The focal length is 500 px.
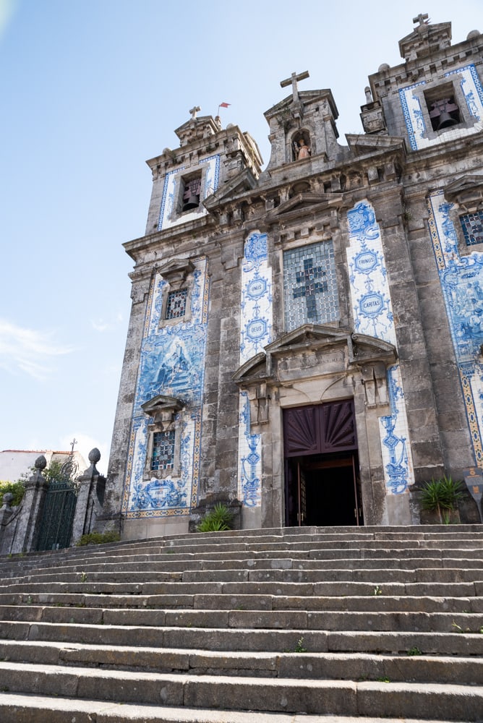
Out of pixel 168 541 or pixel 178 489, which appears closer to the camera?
pixel 168 541

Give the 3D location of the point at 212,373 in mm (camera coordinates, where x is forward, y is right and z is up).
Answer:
(12500, -734, -299)

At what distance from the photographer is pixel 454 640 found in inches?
144

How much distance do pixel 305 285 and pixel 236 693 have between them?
9.98 metres

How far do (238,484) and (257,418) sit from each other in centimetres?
150

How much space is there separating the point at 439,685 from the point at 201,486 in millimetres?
8359

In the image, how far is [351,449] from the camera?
1027 cm

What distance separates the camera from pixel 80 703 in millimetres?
3494

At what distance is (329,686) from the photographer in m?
3.25

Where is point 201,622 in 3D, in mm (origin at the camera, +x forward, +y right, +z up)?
(4555, -366, -2386)

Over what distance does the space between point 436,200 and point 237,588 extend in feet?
34.3

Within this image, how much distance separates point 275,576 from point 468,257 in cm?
865

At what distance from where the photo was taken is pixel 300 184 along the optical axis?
1339 cm

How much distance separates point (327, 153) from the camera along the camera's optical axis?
13734 millimetres

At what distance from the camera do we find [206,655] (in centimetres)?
388

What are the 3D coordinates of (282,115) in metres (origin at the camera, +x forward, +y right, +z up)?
(15.20, 1.24, 7.50)

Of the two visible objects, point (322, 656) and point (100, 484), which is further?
point (100, 484)

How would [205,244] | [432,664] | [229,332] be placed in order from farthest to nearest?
1. [205,244]
2. [229,332]
3. [432,664]

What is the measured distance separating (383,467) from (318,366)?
260 centimetres

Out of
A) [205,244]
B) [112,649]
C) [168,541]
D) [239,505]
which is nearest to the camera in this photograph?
[112,649]

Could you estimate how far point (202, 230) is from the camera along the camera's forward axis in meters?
15.0

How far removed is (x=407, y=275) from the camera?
11.1 m

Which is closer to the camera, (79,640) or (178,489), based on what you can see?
(79,640)
